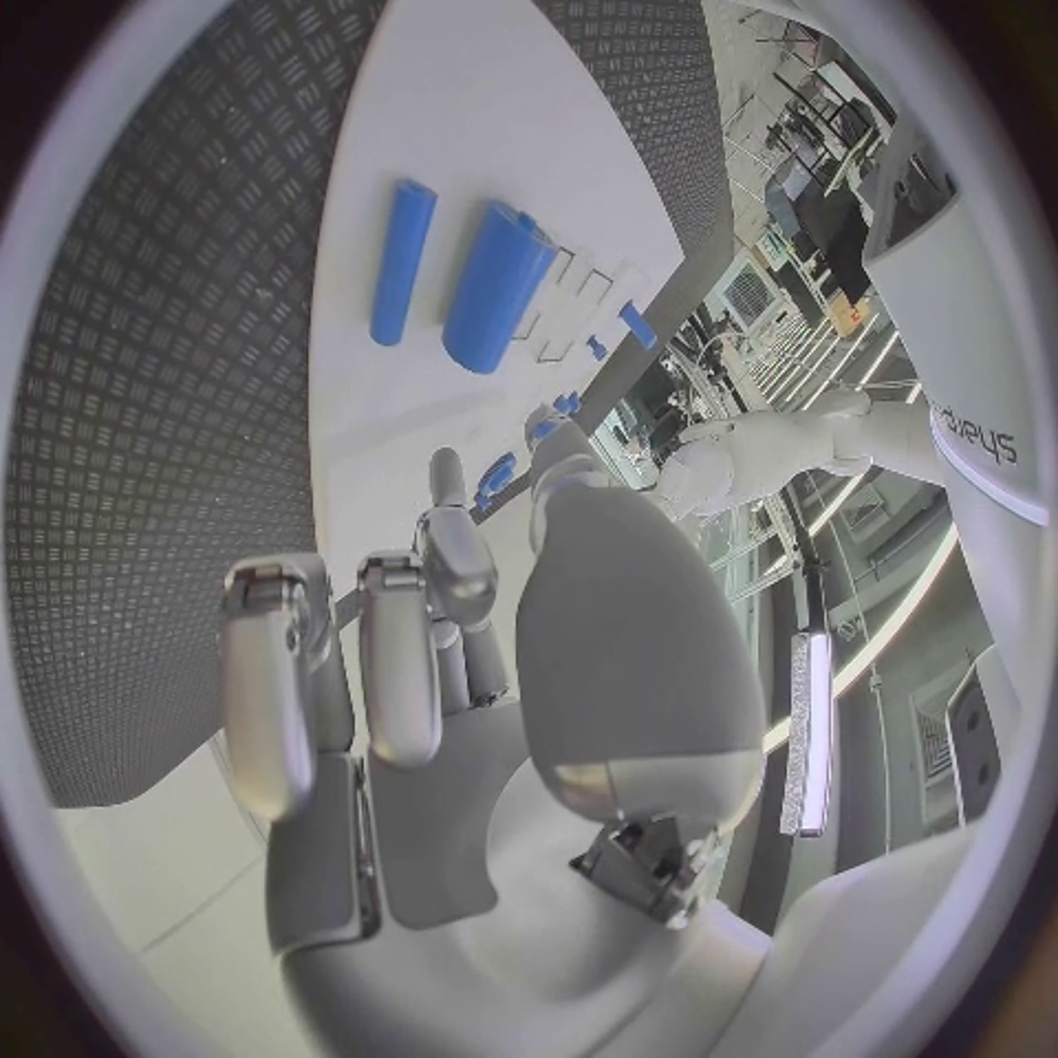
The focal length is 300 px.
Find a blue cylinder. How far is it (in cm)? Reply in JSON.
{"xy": [508, 258], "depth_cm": 10.0}
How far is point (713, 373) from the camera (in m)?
0.683
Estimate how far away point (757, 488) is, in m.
0.362
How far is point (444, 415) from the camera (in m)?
0.205
